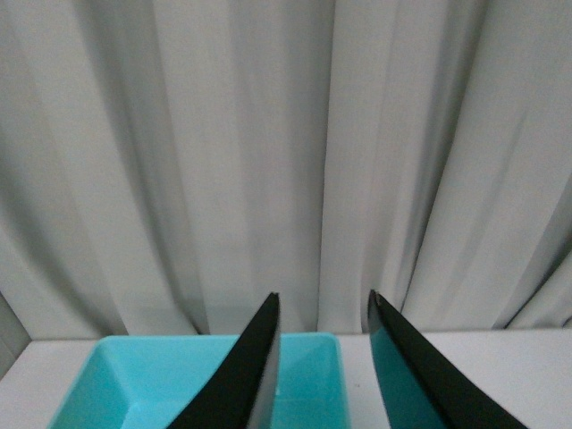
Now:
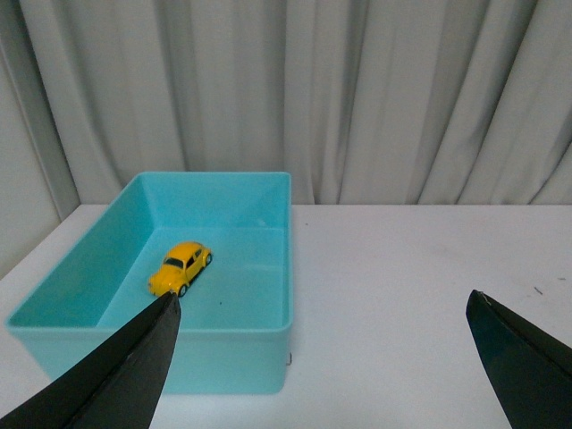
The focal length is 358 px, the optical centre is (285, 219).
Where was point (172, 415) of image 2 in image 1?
out of view
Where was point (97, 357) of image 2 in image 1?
on the gripper
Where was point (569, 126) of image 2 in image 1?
out of view
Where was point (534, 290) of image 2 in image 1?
out of view
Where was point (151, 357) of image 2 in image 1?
on the gripper
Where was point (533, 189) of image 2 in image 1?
out of view
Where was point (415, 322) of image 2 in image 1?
out of view
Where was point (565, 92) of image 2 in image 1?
out of view
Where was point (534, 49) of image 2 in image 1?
out of view
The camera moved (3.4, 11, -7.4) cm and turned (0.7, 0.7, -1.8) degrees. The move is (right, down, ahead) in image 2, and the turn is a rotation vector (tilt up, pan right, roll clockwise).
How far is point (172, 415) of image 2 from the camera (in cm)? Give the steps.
In image 1: out of view, so can't triangulate
Depth: about 33.5 cm
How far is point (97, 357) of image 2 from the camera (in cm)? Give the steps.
In image 1: it moves with the camera, so can't triangulate
Depth: about 7.3 cm
